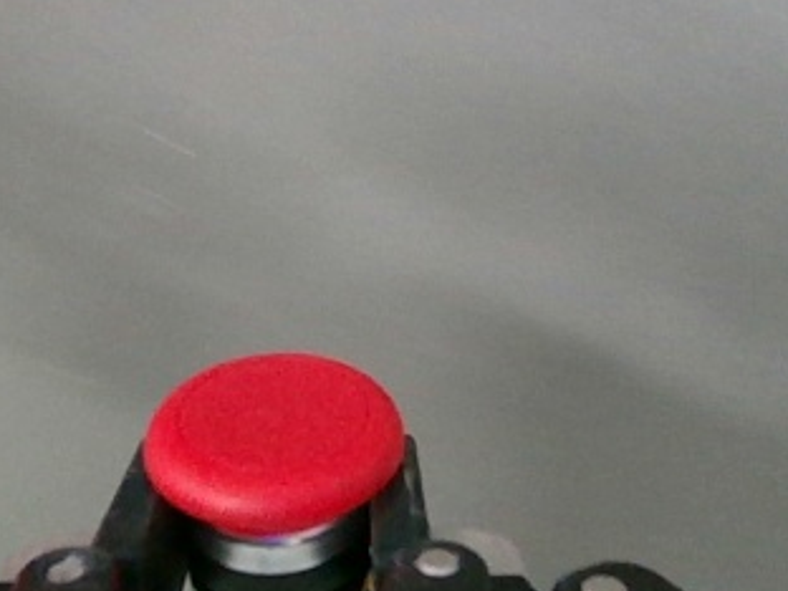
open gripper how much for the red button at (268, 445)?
0.036 meters
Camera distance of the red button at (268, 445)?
0.133 meters
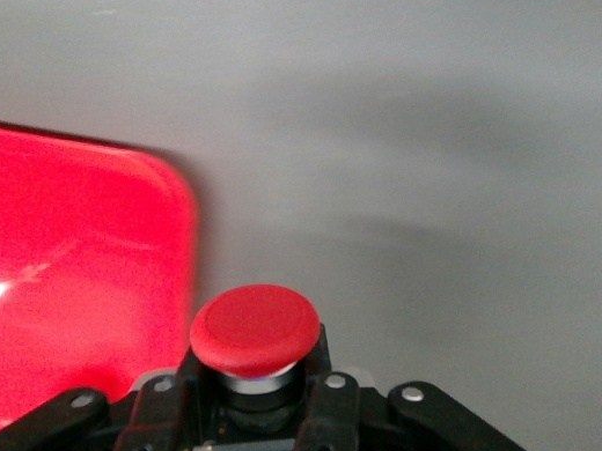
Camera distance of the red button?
0.126 meters
